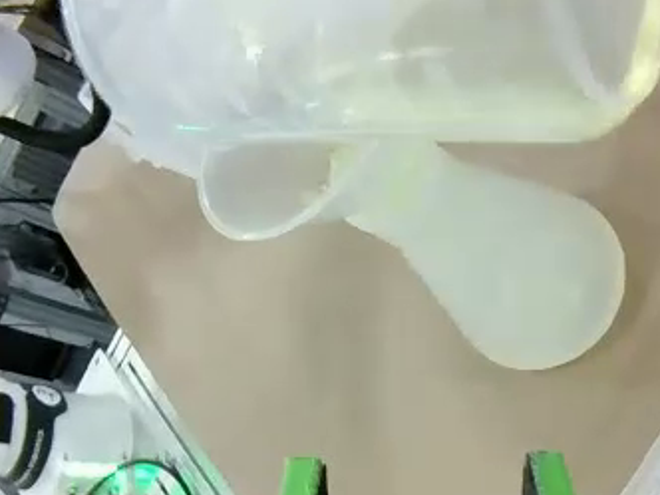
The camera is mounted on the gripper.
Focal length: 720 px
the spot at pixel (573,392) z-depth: 37 cm
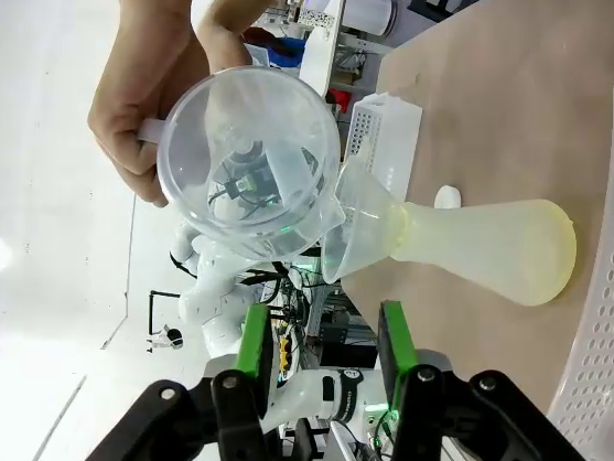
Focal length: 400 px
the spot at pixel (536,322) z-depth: 35 cm
